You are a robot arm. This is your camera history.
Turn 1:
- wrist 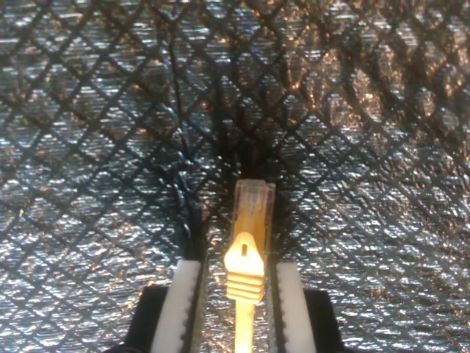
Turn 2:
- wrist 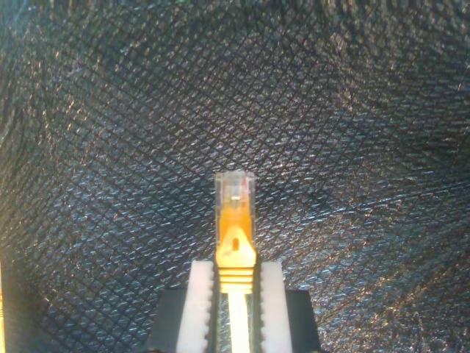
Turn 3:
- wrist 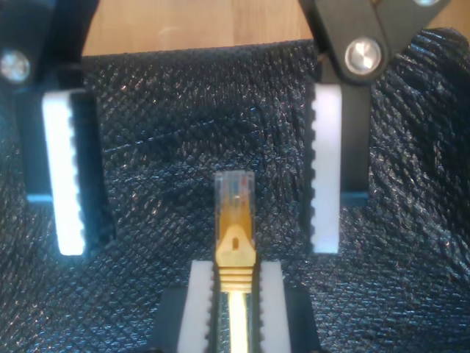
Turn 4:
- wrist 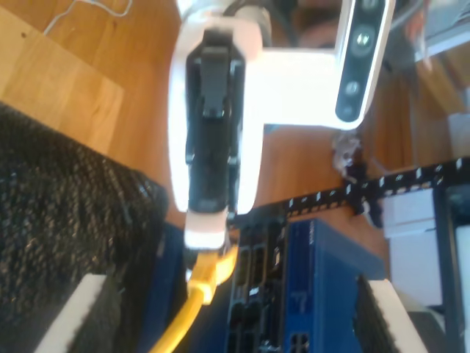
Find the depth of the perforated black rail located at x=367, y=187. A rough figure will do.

The camera is 57 centimetres from the perforated black rail located at x=367, y=187.

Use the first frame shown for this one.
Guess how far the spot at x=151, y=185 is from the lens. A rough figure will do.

13 centimetres.

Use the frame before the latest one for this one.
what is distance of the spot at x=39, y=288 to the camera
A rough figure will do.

Looks like 43 centimetres.

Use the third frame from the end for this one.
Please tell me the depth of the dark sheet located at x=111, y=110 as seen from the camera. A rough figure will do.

39 centimetres, roughly.

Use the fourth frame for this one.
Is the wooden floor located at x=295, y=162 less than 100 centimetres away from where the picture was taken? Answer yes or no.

no

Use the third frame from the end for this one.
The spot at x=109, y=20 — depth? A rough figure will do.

It's about 40 centimetres away.

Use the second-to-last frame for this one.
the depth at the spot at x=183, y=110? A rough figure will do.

Somewhere near 46 centimetres.

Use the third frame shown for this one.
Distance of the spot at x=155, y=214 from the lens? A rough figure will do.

Roughly 44 centimetres from the viewpoint.

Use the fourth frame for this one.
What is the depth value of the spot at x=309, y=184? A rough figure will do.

The depth is 265 centimetres.

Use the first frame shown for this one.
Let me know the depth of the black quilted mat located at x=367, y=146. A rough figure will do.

About 13 centimetres from the camera.

